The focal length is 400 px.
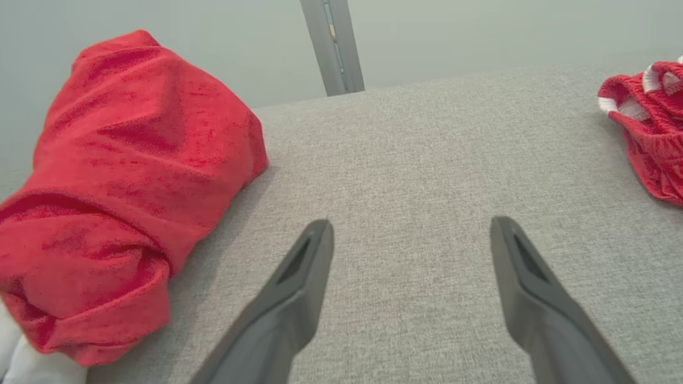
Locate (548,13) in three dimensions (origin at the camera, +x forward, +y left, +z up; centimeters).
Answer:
(65.0, -35.9, 31.2)

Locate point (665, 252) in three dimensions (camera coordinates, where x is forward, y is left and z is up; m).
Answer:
(0.181, -0.165, -0.031)

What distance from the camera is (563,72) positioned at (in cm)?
36.9

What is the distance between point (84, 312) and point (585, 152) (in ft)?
0.964

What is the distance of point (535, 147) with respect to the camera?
0.885 ft

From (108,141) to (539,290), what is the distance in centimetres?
21.3

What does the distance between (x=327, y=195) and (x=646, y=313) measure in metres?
0.193

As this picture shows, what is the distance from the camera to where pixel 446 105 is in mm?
357

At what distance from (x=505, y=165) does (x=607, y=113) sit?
88mm

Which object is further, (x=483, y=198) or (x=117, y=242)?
(x=483, y=198)

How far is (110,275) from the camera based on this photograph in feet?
0.614

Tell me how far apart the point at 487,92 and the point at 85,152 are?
1.023 ft

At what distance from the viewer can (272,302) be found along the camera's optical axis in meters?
0.081

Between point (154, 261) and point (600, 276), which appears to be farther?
point (154, 261)

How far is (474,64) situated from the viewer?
0.714m

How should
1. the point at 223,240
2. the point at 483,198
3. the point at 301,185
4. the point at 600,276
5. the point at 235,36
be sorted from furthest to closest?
the point at 235,36 > the point at 301,185 > the point at 223,240 > the point at 483,198 > the point at 600,276

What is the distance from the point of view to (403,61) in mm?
724

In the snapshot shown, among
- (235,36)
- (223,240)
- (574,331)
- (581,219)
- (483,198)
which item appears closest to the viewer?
(574,331)

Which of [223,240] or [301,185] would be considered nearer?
[223,240]

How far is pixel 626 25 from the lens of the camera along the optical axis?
0.647 metres

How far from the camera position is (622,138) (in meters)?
0.257

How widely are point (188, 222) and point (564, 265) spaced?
0.667 feet

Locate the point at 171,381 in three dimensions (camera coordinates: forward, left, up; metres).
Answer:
(0.195, 0.079, -0.089)
